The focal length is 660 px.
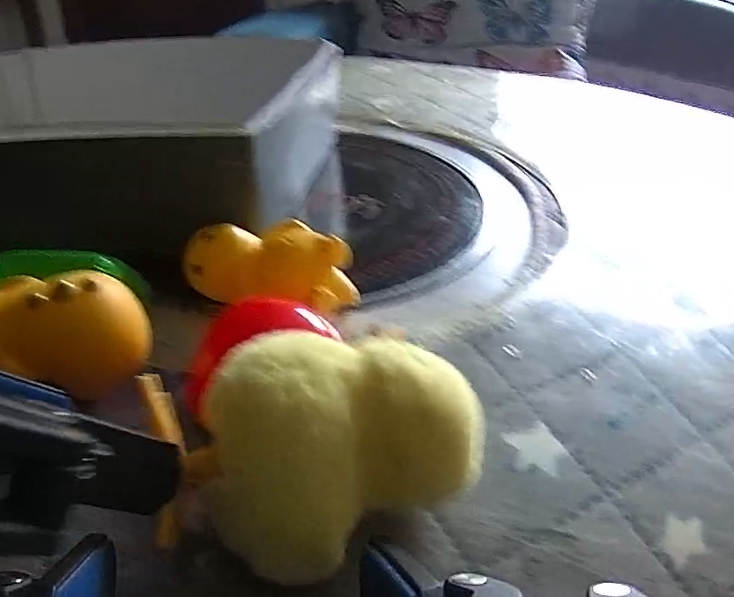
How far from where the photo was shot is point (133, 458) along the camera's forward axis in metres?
0.14

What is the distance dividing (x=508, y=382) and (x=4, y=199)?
252mm

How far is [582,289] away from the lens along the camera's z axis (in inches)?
12.43

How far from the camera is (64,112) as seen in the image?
0.46 m

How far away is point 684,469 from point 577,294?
0.370ft

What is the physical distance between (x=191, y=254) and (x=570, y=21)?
1520 mm

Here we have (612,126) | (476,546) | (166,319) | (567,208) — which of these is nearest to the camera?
(476,546)

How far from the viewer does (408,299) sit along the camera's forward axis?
30.4cm

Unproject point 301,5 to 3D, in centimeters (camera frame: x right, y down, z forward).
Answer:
(-14.0, -77.7, 160.7)

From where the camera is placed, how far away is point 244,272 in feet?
0.88

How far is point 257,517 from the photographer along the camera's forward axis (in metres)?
0.15

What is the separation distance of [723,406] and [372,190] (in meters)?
0.24

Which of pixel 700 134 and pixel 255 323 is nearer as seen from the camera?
pixel 255 323

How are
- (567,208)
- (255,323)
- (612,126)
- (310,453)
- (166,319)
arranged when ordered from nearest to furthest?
(310,453) → (255,323) → (166,319) → (567,208) → (612,126)

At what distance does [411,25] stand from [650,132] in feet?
3.90

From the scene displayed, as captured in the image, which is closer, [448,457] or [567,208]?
[448,457]

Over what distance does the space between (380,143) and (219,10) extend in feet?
6.68

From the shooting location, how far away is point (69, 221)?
0.29 meters

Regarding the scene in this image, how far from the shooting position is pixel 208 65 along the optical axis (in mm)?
425

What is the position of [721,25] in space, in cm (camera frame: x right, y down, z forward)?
(101.3, -77.9, 151.9)

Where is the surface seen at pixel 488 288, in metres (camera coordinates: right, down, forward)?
(0.059, -0.006, 0.313)

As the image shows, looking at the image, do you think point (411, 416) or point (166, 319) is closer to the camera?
point (411, 416)

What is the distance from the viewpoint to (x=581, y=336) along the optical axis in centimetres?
28.4
